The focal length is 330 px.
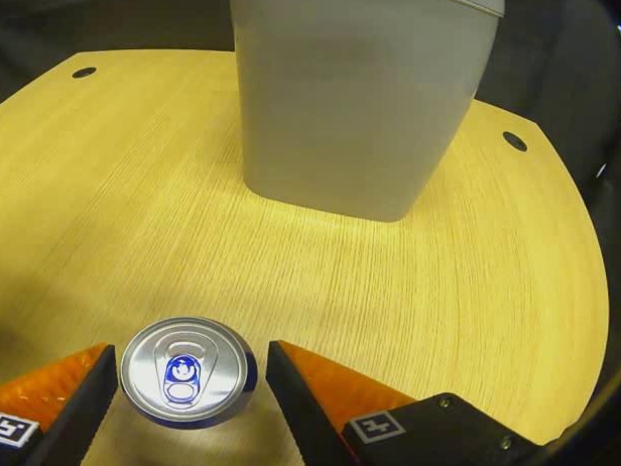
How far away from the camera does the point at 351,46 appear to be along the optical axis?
0.17 metres

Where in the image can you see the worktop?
[67,184]

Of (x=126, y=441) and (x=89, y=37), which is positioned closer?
(x=126, y=441)

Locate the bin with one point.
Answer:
[350, 93]

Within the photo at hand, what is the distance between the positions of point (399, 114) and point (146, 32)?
60.4 cm

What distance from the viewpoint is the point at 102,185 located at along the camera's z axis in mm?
276

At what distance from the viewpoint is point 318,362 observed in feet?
0.44

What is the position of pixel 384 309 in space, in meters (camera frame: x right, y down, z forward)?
(0.066, 0.070, 0.260)

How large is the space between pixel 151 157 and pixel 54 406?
0.31 m

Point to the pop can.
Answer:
(189, 370)

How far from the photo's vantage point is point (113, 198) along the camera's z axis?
0.882ft

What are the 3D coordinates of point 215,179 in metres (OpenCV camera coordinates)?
(-0.095, -0.062, 0.310)

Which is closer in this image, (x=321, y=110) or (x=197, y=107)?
(x=321, y=110)

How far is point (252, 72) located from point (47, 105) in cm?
41.4

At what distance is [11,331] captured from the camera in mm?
165

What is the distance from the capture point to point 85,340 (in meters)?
0.19

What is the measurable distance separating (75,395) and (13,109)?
1.903 ft

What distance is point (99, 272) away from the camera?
8.71 inches

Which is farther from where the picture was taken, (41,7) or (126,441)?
(41,7)

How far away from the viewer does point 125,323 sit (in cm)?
20.4
